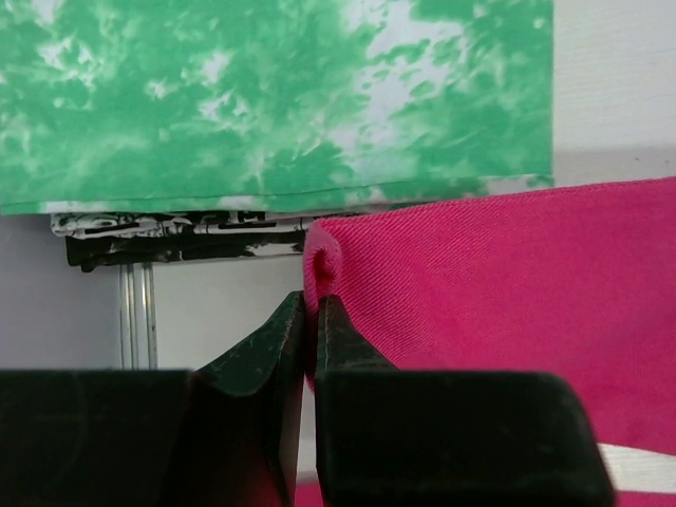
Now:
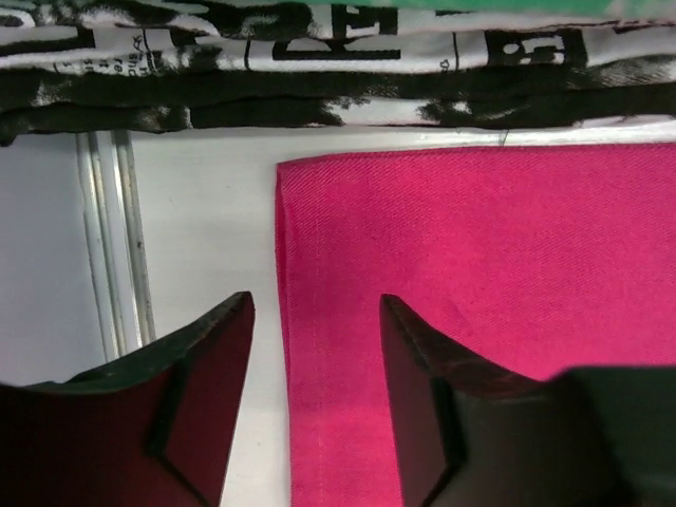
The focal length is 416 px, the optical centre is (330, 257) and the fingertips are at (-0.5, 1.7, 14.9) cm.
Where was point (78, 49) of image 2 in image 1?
[131, 227]
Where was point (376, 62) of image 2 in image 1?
[265, 228]
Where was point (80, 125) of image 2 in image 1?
[128, 261]
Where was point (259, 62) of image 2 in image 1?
[212, 230]
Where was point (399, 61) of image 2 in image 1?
[275, 227]
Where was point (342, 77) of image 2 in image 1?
[251, 235]
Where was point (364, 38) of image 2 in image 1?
[253, 221]
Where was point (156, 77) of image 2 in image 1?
[166, 237]
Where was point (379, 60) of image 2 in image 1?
[266, 227]
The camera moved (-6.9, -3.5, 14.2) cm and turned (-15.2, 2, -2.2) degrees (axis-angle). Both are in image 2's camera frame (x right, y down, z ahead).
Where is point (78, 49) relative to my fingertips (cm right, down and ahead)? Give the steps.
Same point in image 1: (131, 227)
Lens distortion: small
With the camera's turn undone = (131, 227) rotated by (15.2, -2, 2.2) degrees = (104, 101)
Parallax in y = 101 - 49 = 52 px
Pixels from centre = 101 - 257 = -156 px
Depth = (focal length * move down - pixels from centre * move ahead) / parallax = (416 * (-3.5) - (-156) * 14.2) / 52 = (-1456 - (-2215.2)) / 52 = 759.2 / 52 = 14.6 cm
Right of the camera: about -9.0 cm
Down from the camera: about -7.4 cm
From the fingertips = (right, down, depth) - fingertips = (-9.0, -7.4, 14.6) - (-0.5, 1.7, 14.9) = (-8.5, -9.1, -0.3) cm
Between the fingers? no
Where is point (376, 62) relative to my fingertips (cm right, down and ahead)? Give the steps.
Same point in image 1: (265, 228)
Lens distortion: small
With the camera's turn undone = (265, 228) rotated by (15.2, -2, 2.2) degrees = (249, 109)
Parallax in x = 249 - 376 = -127 px
Pixels from centre = 249 - 330 = -81 px
Depth = (focal length * move right - pixels from centre * move ahead) / parallax = (416 * (-6.9) - (-81) * 14.2) / (-127) = (-2870.4 - (-1150.2)) / (-127) = -1720.2 / (-127) = 13.5 cm
Right of the camera = (x - centre x) * depth / focal length = (376 - 330) * 13.5 / 416 = 1.5 cm
Down from the camera = (y - centre y) * depth / focal length = (62 - 257) * 13.5 / 416 = -6.3 cm
From the fingertips = (right, down, depth) - fingertips = (1.5, -6.3, 13.5) - (-0.5, 1.7, 14.9) = (2.0, -8.0, -1.4) cm
Between the fingers? no
